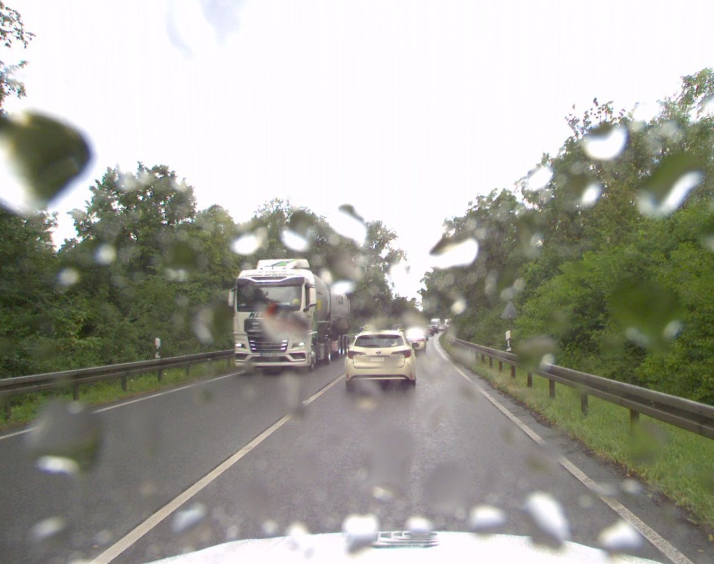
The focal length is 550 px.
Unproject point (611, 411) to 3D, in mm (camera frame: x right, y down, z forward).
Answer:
(4173, 2091, 8709)

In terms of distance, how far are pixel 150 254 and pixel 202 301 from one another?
12.9 feet

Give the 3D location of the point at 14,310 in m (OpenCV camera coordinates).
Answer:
(-9.23, 0.83, 15.51)

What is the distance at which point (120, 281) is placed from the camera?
68.0 ft

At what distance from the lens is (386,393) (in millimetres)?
12561

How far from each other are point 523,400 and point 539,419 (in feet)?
6.61

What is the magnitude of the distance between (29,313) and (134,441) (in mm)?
9802

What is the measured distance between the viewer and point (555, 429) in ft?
25.2

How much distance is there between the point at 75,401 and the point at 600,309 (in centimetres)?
1412

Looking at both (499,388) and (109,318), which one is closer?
(499,388)

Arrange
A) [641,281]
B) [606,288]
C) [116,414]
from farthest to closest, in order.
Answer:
[606,288] > [641,281] > [116,414]

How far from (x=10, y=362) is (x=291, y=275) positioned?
28.2ft

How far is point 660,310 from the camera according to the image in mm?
12135

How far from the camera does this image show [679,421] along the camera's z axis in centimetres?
527

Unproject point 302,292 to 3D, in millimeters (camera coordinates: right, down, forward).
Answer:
(-1889, 409, 20152)

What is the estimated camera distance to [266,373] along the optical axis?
61.6 feet

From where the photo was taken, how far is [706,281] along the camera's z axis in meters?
9.62

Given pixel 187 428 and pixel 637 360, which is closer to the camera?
pixel 187 428

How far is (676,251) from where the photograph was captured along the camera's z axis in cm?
1371

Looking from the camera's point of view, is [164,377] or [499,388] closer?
[499,388]

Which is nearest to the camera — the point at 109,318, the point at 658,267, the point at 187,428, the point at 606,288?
the point at 187,428

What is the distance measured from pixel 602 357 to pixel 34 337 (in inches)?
548

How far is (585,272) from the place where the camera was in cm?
1751
